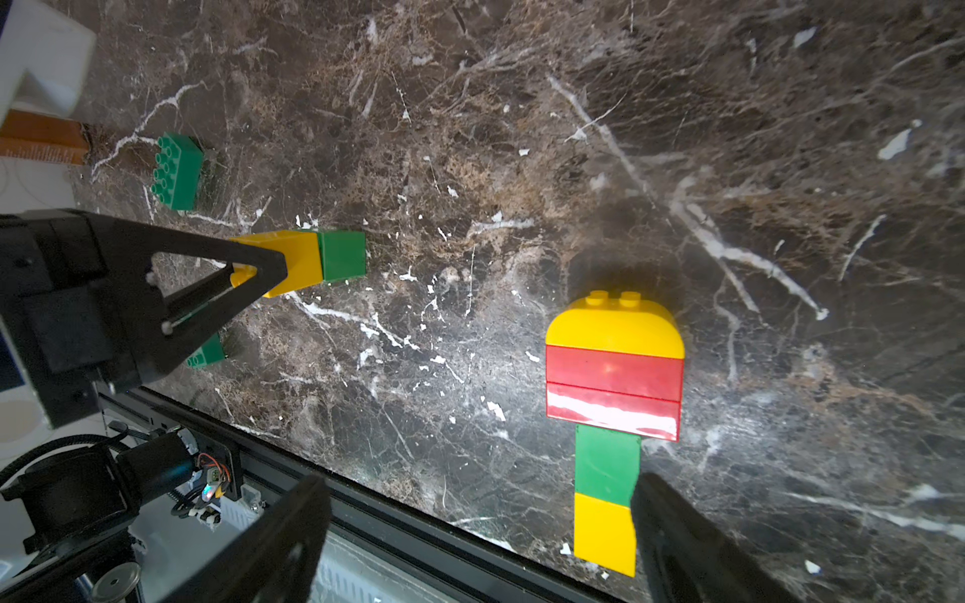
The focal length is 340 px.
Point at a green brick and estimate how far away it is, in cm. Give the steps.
Pixel: (608, 450)
Edge pixels: (598, 499), (611, 430)
Size in pixels = √((611 - 598)² + (499 - 430)²) = 70 px
Physical size ≈ 3.8 cm
Depth = focal length · physical size / size in pixels = 340 · 3.8 / 70 = 18.5 cm
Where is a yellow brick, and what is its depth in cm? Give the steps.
Pixel: (604, 538)
Edge pixels: (604, 567), (605, 501)
Size in pixels = √((605 - 604)² + (567 - 501)²) = 66 px
Physical size ≈ 3.7 cm
Depth = focal length · physical size / size in pixels = 340 · 3.7 / 66 = 19.1 cm
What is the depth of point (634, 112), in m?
0.172
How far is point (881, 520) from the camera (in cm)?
15.6
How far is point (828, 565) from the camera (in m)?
0.167
